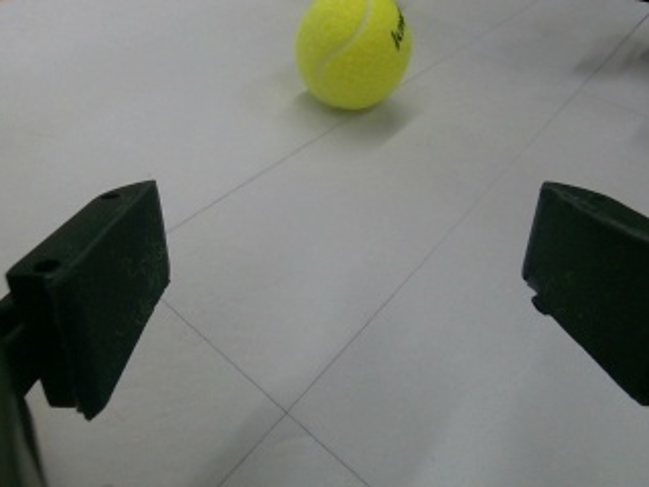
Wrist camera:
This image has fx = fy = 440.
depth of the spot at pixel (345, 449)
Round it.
13 centimeters
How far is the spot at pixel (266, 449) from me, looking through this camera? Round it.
13 centimeters
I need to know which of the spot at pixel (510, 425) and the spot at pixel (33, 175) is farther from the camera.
the spot at pixel (33, 175)
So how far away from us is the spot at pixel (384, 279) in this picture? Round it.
18 centimeters
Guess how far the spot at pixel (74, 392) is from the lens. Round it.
7 centimeters
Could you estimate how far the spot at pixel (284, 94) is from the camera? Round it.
28 centimeters
